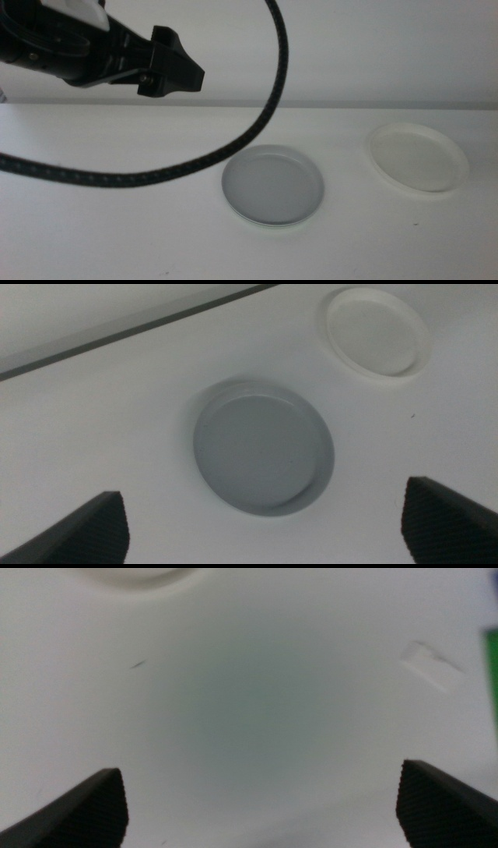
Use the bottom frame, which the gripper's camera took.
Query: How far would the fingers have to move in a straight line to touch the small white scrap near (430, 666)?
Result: 262mm
